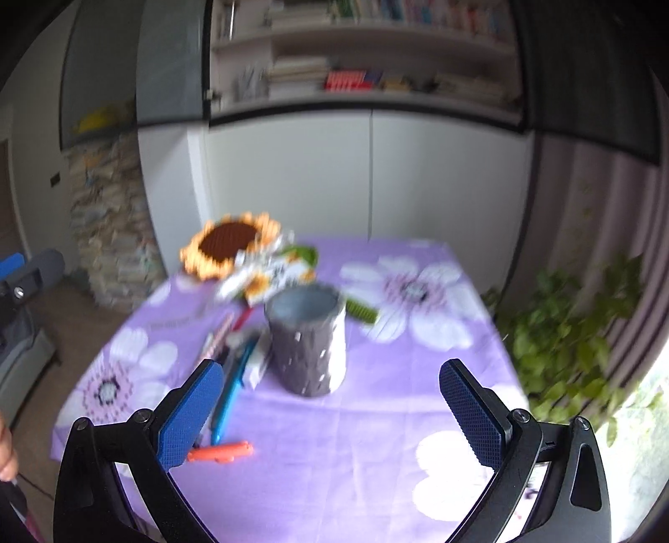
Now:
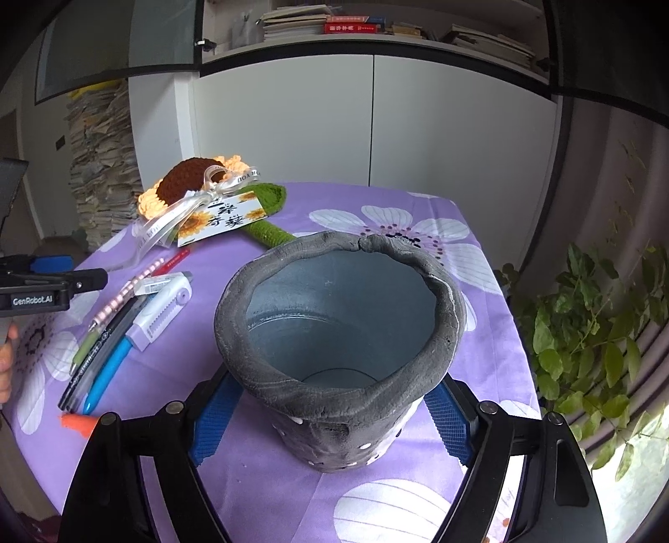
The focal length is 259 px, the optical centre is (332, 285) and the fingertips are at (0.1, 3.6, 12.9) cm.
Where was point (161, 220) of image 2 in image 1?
[228, 283]
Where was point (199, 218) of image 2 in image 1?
[260, 279]
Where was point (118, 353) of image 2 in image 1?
[233, 394]
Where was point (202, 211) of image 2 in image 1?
[262, 274]
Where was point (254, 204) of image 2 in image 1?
[303, 266]
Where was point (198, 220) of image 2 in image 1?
[259, 281]
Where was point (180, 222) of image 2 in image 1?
[246, 283]
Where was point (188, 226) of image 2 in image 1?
[252, 286]
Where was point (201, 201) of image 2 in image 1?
[260, 265]
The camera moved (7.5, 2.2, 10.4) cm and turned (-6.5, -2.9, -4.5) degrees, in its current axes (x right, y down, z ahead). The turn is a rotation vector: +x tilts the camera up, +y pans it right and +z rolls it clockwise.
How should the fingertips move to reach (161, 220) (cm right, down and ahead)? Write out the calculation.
Match in image 1: (228, 283)
Lens distortion: too large to triangulate
Estimated depth ≈ 24.6 cm
Right of the camera ≈ -19.9 cm
Down from the camera ≈ -7.6 cm
From the fingertips = (right, down, depth) − fingertips = (-19.9, -7.6, 24.6) − (0.1, 3.6, 12.9) = (-20.0, -11.2, 11.7) cm
Between the fingers? no
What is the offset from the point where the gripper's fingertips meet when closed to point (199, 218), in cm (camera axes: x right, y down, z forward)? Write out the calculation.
Match in image 1: (260, 279)
Lens distortion: too large to triangulate
Estimated depth ≈ 28.3 cm
Right of the camera ≈ -16.5 cm
Down from the camera ≈ -8.4 cm
From the fingertips = (right, down, depth) − fingertips = (-16.5, -8.4, 28.3) − (0.1, 3.6, 12.9) = (-16.6, -12.0, 15.4) cm
Between the fingers? no
